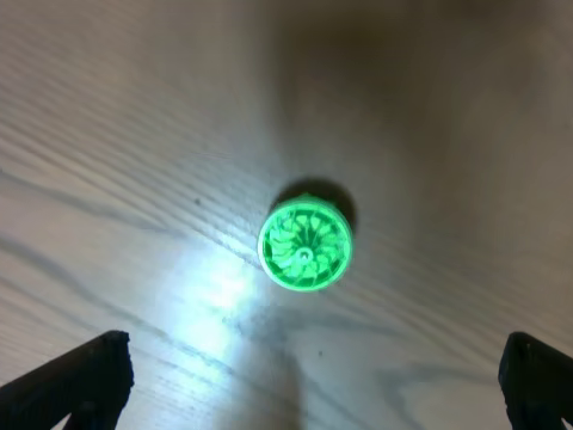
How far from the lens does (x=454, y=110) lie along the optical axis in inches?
8.26

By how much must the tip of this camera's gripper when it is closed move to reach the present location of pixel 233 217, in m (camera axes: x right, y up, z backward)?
(-0.036, 0.032, -0.137)

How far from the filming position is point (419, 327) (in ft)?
0.79

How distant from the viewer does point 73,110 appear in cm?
22.3

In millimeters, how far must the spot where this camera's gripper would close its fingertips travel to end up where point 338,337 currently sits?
160

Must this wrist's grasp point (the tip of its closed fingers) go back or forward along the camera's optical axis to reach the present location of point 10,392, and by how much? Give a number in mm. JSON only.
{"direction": "back", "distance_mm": 28}

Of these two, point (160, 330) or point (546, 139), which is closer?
point (546, 139)

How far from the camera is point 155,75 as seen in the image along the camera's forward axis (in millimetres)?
216

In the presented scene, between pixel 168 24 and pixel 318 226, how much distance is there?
0.437ft

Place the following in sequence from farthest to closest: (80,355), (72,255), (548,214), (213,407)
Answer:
(213,407) → (72,255) → (548,214) → (80,355)

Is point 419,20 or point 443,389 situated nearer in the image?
point 419,20

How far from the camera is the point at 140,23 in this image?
0.689ft

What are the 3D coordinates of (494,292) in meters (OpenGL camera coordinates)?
(0.130, -0.048, -0.233)

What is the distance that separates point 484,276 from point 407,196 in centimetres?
7.1

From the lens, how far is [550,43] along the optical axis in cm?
19.9

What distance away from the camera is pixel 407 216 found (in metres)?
0.23

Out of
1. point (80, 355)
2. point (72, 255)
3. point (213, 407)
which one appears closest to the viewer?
point (80, 355)

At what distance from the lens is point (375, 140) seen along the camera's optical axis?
0.709ft

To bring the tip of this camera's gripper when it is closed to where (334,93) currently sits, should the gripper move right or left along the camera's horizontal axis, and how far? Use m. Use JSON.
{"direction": "right", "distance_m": 0.022}

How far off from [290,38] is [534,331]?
232 mm

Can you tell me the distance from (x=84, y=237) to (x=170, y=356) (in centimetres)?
9.3

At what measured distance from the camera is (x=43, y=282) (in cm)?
24.9

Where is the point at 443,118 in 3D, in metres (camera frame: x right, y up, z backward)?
(0.088, 0.054, -0.211)

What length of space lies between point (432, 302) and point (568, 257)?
0.09m

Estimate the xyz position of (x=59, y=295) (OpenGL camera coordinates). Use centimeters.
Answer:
(-14.2, -5.0, -25.0)

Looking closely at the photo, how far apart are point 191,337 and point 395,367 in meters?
0.13

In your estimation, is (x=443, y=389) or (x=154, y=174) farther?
(x=443, y=389)
